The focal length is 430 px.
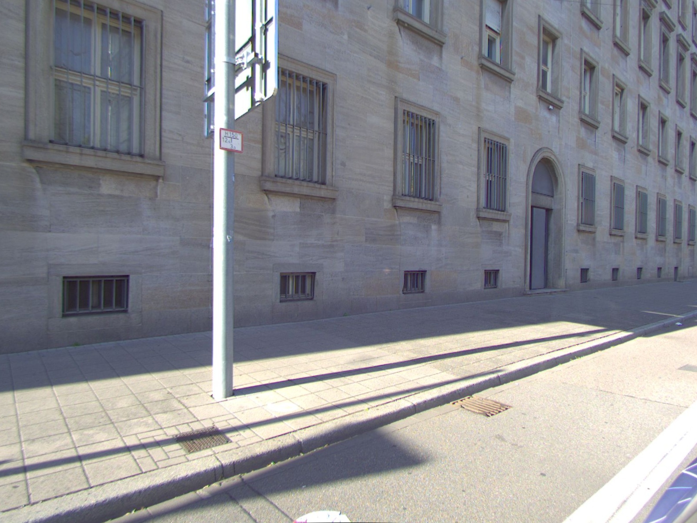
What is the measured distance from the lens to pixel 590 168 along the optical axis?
16.7 m

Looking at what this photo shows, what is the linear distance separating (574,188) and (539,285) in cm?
393

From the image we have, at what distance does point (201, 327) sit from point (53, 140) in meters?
3.23

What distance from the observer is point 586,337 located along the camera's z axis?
770cm

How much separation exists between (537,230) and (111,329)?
43.0ft

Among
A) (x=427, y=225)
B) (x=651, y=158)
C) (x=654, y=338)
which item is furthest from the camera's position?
(x=651, y=158)

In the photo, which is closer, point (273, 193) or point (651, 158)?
point (273, 193)

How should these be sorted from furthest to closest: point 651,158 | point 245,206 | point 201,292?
point 651,158
point 245,206
point 201,292

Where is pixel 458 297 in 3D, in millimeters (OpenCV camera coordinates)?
(2894, 924, 11377)

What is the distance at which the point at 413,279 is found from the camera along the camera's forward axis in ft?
34.8

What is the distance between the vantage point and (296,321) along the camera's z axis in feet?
26.1

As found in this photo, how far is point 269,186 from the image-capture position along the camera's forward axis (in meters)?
7.62

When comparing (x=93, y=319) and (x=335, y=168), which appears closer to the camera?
(x=93, y=319)

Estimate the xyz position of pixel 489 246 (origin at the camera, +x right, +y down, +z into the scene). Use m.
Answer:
(4.03, -0.40, 12.33)

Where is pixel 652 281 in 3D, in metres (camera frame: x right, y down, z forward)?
(15.36, 0.95, 21.84)

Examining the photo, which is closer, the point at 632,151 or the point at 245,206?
the point at 245,206

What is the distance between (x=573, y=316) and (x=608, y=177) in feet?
36.1

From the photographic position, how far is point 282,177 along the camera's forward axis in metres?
8.17

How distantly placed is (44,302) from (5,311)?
0.40 metres

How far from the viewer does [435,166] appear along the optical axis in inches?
416

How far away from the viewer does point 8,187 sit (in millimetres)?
5357

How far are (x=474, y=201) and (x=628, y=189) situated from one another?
39.6 feet

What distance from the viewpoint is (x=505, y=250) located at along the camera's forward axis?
42.2 feet
